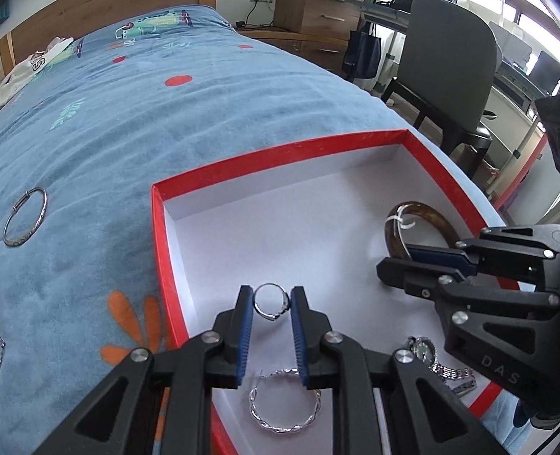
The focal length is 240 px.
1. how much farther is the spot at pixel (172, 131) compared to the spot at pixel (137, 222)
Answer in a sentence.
The spot at pixel (172, 131) is farther by 6.1 centimeters.
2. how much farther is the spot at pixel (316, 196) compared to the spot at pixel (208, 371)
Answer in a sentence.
The spot at pixel (316, 196) is farther by 10.3 centimeters.
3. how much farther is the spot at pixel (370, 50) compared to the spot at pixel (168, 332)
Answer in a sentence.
The spot at pixel (370, 50) is farther by 100.8 centimeters.
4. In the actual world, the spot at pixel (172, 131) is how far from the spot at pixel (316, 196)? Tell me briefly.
About 15.2 centimeters.
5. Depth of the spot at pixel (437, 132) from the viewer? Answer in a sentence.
I'd estimate 139.7 centimeters.
